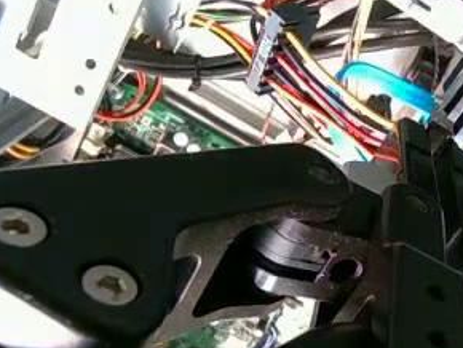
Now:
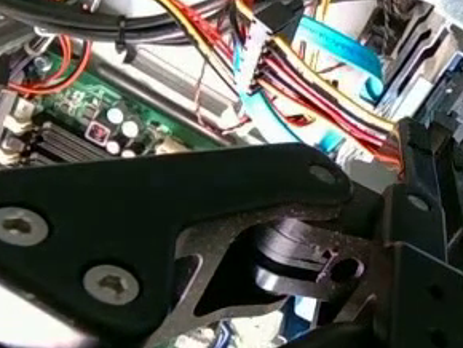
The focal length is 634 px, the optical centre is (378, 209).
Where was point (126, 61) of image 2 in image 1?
[190, 90]
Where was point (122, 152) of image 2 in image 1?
hidden
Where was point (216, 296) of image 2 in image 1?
on the gripper
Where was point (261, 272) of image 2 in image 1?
on the gripper
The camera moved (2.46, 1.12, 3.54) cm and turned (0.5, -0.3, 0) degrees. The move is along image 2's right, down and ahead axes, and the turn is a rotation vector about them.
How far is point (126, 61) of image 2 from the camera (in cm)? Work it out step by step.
Same point in image 1: (190, 90)
Lens distortion: small
Corrected for the turn = (190, 90) rotated by (-0.5, 0.3, 0) degrees = (194, 96)
Disparity in x = 194 - 126 = 68 px
Pixels from centre = 194 - 378 = -184 px
Depth = (focal length * move right - pixels from centre * move ahead) / disparity = (634 * 2.46 - (-184) * 3.54) / 68 = (1559.64 - (-651.36)) / 68 = 2211 / 68 = 32.5 cm
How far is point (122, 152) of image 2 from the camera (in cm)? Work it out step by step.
Same point in image 1: hidden, so can't triangulate
Estimated depth: about 32.8 cm
